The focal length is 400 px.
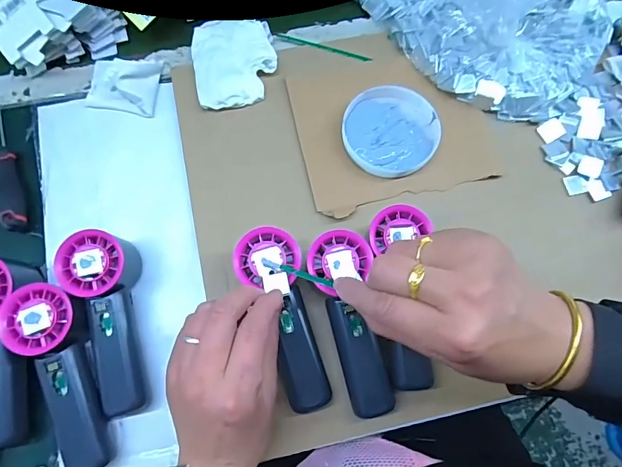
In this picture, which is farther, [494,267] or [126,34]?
[126,34]

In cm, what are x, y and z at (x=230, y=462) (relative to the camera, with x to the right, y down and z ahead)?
(-5.5, 15.7, 27.2)

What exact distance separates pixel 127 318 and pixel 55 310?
5.6 cm

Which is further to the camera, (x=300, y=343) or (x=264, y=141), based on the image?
(x=264, y=141)

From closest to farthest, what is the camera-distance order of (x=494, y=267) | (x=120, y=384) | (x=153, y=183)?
(x=494, y=267), (x=120, y=384), (x=153, y=183)

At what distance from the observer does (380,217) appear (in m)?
0.36

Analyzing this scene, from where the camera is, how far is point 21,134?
1.396 feet

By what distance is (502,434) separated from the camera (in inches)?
19.26

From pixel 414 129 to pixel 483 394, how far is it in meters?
0.27

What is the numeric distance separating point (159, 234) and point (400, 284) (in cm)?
26.7

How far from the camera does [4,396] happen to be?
0.33 m

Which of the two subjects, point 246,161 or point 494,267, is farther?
point 246,161

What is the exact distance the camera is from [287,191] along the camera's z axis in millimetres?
412

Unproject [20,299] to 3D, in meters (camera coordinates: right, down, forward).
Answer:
(-0.240, 0.054, 0.327)

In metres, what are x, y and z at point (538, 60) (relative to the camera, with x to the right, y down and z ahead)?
(0.239, -0.182, 0.418)

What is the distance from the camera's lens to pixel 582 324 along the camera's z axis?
9.27 inches

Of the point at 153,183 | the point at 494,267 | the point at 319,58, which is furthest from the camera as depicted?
the point at 319,58

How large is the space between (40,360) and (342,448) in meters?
0.29

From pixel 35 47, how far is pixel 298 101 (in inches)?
11.13

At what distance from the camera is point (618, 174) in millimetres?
423

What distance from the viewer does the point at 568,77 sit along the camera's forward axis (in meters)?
0.42

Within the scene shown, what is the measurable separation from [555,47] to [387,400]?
413 millimetres

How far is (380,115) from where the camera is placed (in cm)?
43.5
